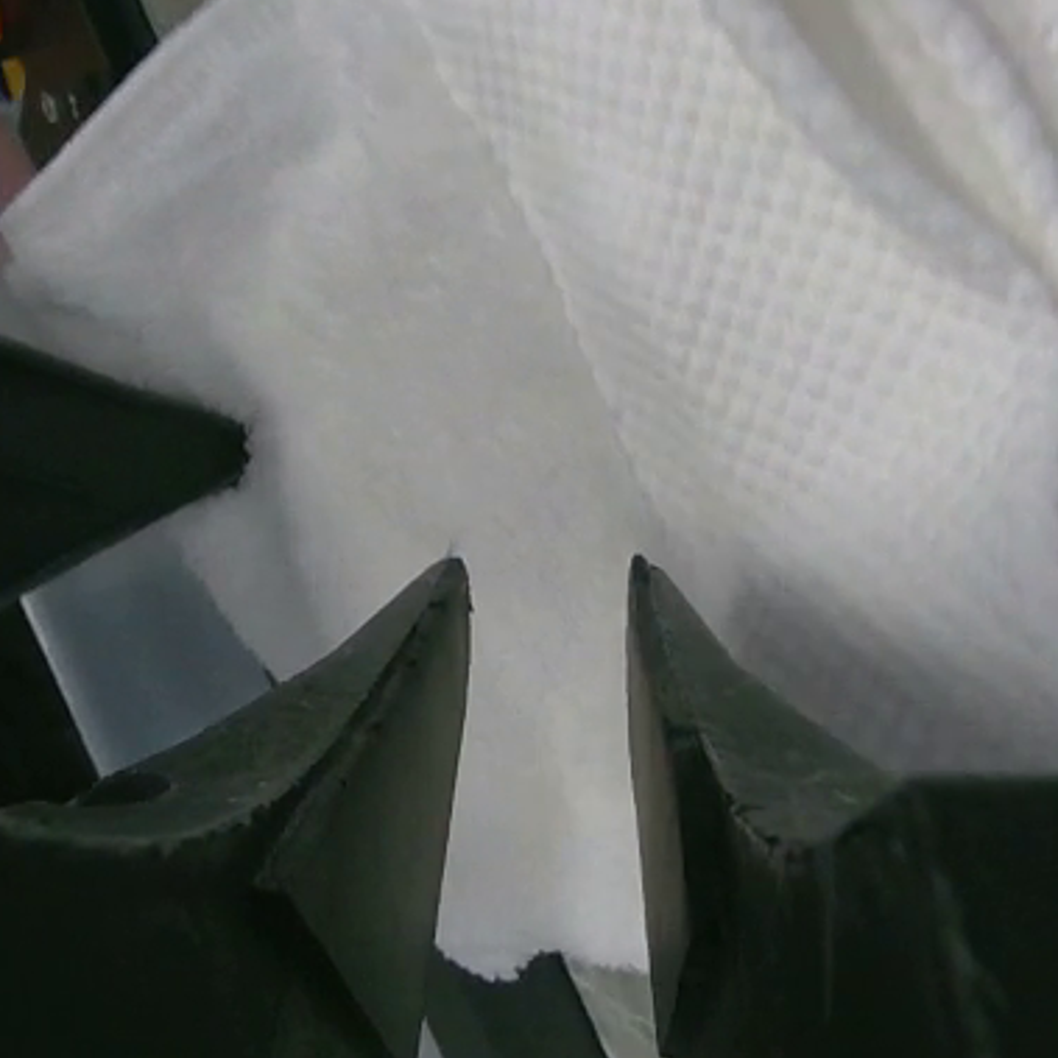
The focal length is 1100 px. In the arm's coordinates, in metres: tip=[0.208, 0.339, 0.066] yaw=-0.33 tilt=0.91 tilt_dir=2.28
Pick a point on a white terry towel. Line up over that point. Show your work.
White terry towel: at (886, 207)
Spot straight below the gripper: (750, 489)
Gap right in the picture ≈ 0.018 m
Gap up in the picture ≈ 0.047 m
Picture right, in the arm's axes = (cos(yaw), sin(yaw)) = (cos(-0.33), sin(-0.33)) = (0.946, -0.324)
Picture up, in the arm's axes = (-sin(yaw), cos(yaw)) = (0.324, 0.946)
Move = gap right × picture right + gap up × picture up = 0.018 × (0.946, -0.324) + 0.047 × (0.324, 0.946) = (0.032, 0.039) m
Goal = tip + move = (0.208, 0.339) + (0.032, 0.039) = (0.240, 0.378) m
Length of the move = √(0.032² + 0.039²) = 0.050 m
Already lined up (within 0.02 m)? 0.050 ≥ 0.02, so no
